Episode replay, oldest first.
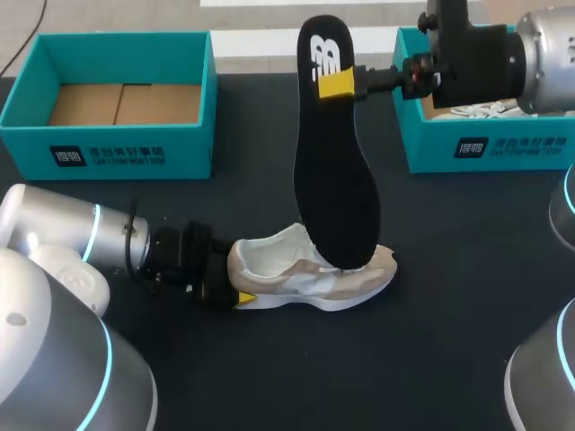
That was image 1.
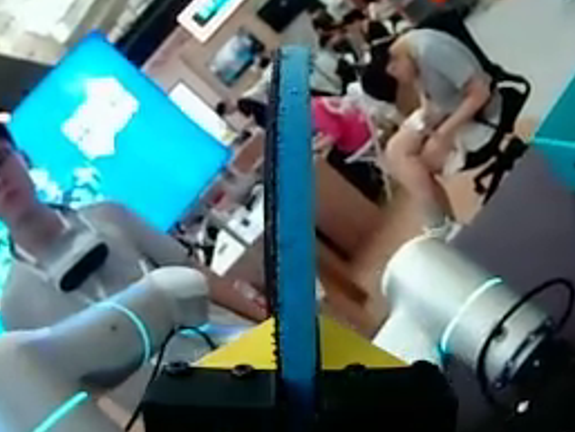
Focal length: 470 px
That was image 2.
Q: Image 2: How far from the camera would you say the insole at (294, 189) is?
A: 0.10 meters
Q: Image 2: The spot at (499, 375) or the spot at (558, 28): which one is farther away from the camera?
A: The spot at (558, 28)
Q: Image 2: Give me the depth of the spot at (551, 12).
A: 3.05 meters
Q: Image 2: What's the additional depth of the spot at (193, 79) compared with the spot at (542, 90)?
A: 4.07 meters
